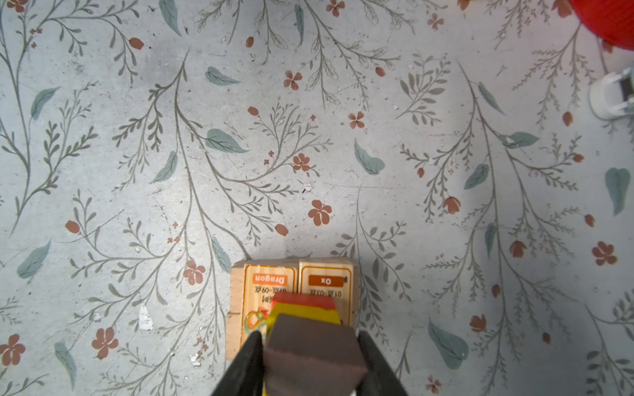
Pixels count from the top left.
Can you measure the wood block tower seen at 325,280 to point 167,134 in inches? Leave out the unit.
5.8
As seen in the photo, which lies farther from the camera: the wood block tower seen at 325,280 or the dark brown block seen at 313,365?
wood block tower
What's the range from the camera to point 426,376 in inches? Leave out the unit.
6.7
From where this photo was taken, how far away is point 72,368 in inches? Leave out the unit.
6.5
In this picture, how far from the camera is point 167,134 in inches? Leave out the unit.
7.1
Depth-wise, point 431,45 or point 137,361: which comes first?
point 137,361
